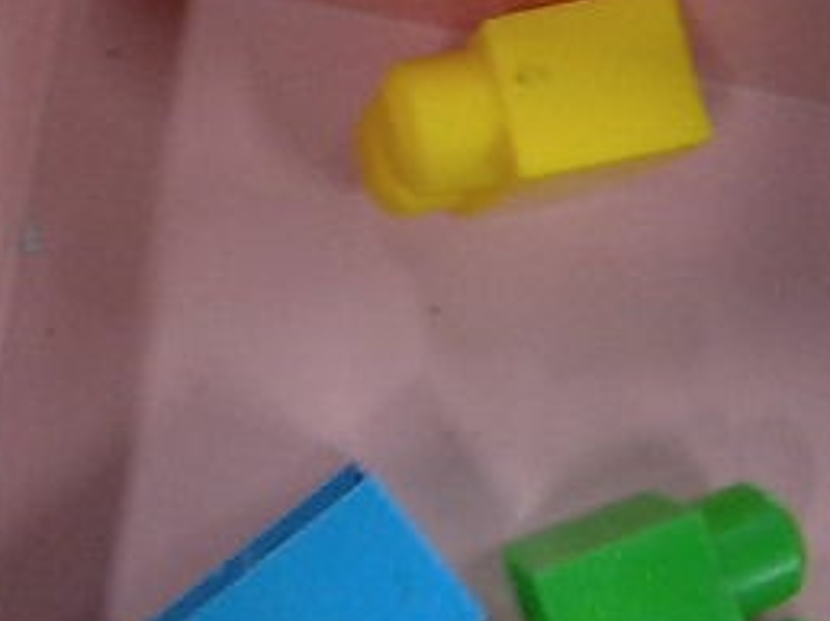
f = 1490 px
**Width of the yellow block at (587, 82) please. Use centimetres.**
roughly 3.2 centimetres

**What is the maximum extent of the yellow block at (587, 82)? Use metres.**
roughly 0.072 metres

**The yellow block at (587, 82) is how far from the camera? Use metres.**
roughly 0.288 metres

